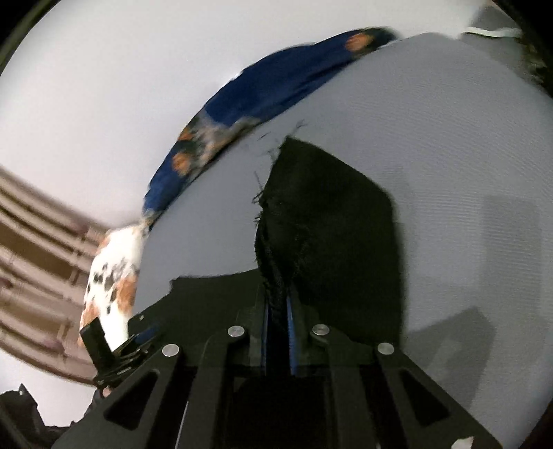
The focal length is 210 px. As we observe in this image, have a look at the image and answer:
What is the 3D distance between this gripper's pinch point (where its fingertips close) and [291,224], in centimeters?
4.5

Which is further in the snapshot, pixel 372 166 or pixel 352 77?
pixel 352 77

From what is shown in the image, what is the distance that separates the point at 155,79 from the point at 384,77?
0.542m

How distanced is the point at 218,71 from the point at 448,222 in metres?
0.554

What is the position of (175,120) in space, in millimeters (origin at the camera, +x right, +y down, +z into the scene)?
(-295, -337, 516)

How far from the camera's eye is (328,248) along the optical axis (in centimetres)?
14.8

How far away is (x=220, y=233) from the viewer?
0.381 m

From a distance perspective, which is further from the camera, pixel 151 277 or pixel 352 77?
pixel 151 277

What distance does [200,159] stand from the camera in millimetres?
535

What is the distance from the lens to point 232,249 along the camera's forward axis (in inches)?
13.20

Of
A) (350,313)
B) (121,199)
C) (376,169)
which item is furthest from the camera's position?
(121,199)

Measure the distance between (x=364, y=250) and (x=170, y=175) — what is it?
0.609 meters

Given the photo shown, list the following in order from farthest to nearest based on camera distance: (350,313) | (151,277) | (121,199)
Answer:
(121,199), (151,277), (350,313)

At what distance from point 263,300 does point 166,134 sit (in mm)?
660

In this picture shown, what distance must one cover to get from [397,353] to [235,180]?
0.414 metres

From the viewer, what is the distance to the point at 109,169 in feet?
2.115

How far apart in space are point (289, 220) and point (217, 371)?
0.105 m

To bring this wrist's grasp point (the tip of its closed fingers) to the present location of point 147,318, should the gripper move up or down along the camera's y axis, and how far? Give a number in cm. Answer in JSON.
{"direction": "down", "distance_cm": 16.8}

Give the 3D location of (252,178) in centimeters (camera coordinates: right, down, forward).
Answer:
(-4.1, -10.1, 37.8)

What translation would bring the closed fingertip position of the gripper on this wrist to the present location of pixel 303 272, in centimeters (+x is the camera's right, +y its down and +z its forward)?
(1.7, -1.2, 0.4)

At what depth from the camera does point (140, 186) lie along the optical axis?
74.9cm

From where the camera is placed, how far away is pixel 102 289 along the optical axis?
681 mm

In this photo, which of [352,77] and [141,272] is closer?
[352,77]

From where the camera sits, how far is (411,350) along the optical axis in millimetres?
123

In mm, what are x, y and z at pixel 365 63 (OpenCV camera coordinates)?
(180, -338, 290)

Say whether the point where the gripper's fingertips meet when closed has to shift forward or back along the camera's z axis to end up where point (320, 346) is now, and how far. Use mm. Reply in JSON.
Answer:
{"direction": "back", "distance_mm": 55}

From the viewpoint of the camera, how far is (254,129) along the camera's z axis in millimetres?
467
